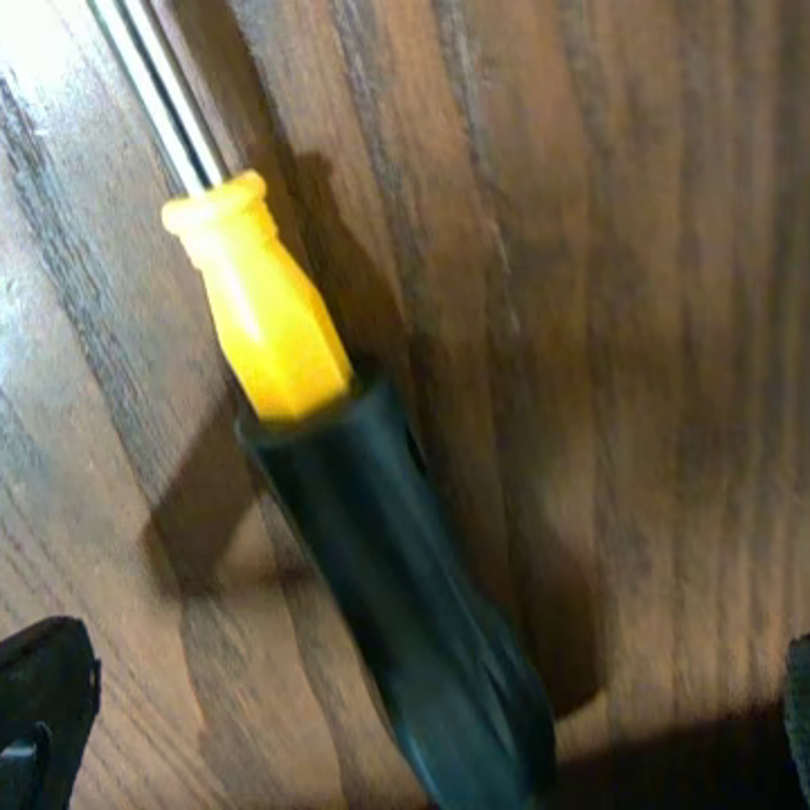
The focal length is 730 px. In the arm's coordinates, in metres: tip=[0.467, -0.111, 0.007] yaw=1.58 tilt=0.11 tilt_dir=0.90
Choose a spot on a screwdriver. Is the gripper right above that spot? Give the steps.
Screwdriver: at (370, 563)
Going straight down, the gripper lands at: (438, 665)
Offset right in the image ≈ -0.008 m
Offset up in the image ≈ 0.017 m
Image right, in the arm's axes = (cos(yaw), sin(yaw)) = (cos(1.58), sin(1.58)) = (-0.009, 1.000)
Image up, in the arm's axes = (-sin(yaw), cos(yaw)) = (-1.000, -0.009)
Move = offset right × image right + offset up × image up = -0.008 × (-0.009, 1.000) + 0.017 × (-1.000, -0.009) = (-0.017, -0.008) m
New position = tip + move = (0.467, -0.111) + (-0.017, -0.008) = (0.450, -0.119) m
Distance to move = √((-0.017)² + (-0.008)²) = 0.019 m
Lined up (within 0.02 m)? 0.019 < 0.02, so yes
